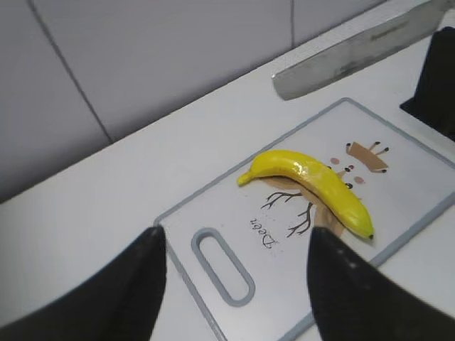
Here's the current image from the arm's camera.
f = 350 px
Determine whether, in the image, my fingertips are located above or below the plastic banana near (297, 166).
below

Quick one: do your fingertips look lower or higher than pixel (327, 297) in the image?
higher

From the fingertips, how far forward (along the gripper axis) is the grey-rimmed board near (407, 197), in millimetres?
303

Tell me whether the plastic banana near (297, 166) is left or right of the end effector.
right

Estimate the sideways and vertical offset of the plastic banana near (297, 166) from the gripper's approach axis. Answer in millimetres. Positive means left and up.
[-87, -99]

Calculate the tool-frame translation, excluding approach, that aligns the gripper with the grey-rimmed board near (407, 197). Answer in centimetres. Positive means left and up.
[-22.2, -12.8]

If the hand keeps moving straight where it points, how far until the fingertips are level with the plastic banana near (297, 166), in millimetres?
335

